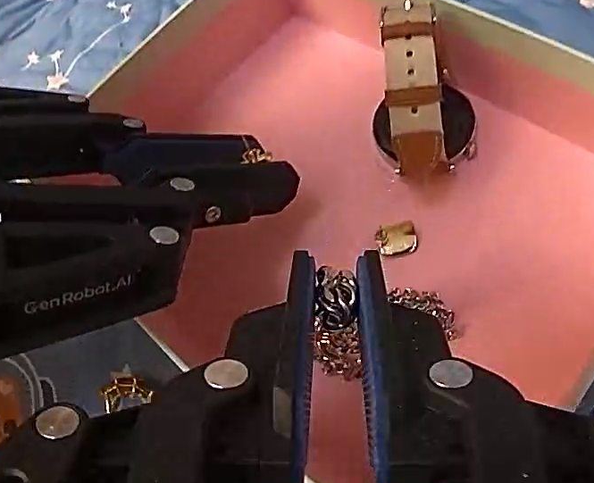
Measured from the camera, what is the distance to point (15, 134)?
0.152m

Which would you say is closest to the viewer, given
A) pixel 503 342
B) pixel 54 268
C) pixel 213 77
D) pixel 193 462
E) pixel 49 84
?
pixel 193 462

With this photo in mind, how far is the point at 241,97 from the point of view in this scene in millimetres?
244

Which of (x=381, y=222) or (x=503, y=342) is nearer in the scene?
(x=503, y=342)

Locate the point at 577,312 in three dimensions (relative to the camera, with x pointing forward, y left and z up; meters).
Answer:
(0.166, -0.092, -0.027)

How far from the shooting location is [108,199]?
12.9 centimetres

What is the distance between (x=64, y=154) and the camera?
16.7 centimetres

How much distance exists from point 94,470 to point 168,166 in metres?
0.105

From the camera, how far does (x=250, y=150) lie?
0.619 ft

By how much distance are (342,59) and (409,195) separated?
0.077 metres

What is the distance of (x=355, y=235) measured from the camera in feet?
0.661

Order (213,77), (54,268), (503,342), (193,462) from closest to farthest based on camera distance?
(193,462) < (54,268) < (503,342) < (213,77)

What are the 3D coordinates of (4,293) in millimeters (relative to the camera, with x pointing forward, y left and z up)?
(94, 55, -12)

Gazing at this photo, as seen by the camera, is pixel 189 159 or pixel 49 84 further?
pixel 49 84

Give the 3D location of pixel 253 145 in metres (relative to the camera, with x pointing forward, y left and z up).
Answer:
(0.193, 0.016, 0.034)

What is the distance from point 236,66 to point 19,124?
0.408ft

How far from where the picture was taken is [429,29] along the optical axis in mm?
158

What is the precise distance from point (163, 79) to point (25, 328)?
0.494 ft

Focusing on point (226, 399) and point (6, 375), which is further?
point (6, 375)

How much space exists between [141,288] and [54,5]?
272mm

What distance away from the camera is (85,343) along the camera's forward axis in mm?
212

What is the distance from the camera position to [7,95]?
0.166 m

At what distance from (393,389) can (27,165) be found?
0.445 feet
